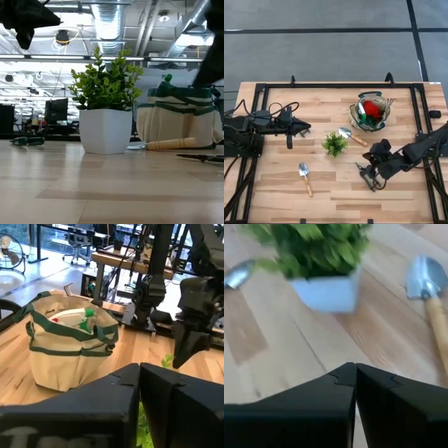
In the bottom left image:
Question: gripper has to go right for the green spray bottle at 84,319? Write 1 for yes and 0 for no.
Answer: 0

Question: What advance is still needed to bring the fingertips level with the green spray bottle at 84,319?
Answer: ~25 cm

